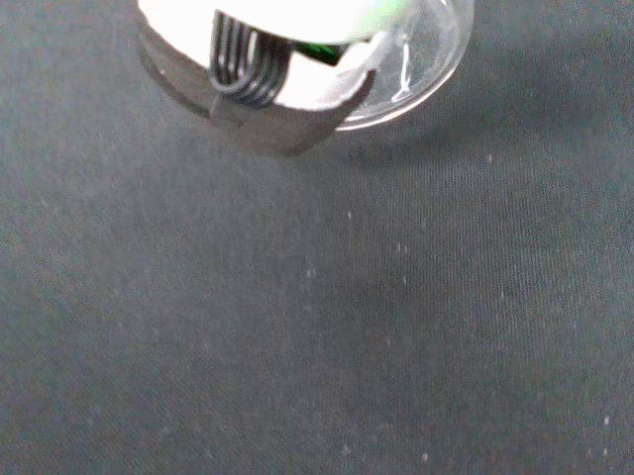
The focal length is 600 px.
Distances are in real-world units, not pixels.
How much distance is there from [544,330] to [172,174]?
10.3 cm

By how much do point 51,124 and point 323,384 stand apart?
0.120 metres

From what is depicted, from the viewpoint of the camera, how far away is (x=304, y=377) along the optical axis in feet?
0.436

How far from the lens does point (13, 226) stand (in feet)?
0.549

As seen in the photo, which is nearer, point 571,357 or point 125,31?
point 571,357

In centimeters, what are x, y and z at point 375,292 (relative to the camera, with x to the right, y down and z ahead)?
(1.3, 1.3, 14.0)

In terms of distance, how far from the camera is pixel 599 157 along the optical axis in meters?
0.148

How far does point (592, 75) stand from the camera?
16.1 centimetres

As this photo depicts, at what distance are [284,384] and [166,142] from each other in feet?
0.267

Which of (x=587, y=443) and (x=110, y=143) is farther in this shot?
(x=110, y=143)

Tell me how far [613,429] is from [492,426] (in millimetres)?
22

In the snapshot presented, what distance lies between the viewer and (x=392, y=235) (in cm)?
14.7

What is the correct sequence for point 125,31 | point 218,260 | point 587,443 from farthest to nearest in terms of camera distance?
point 125,31
point 218,260
point 587,443

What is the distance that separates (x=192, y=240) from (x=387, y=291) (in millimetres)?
52

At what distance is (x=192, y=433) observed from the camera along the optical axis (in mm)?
130

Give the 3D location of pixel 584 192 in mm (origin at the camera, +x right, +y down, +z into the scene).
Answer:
(62, -11, 144)

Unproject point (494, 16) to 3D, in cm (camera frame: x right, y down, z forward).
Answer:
(5.1, -6.4, 17.6)

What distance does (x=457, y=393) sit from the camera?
0.126 metres

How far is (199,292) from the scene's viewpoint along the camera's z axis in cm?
14.8

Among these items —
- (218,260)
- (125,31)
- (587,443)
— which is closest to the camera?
(587,443)

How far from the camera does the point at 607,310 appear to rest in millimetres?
129

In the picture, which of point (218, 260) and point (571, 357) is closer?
point (571, 357)
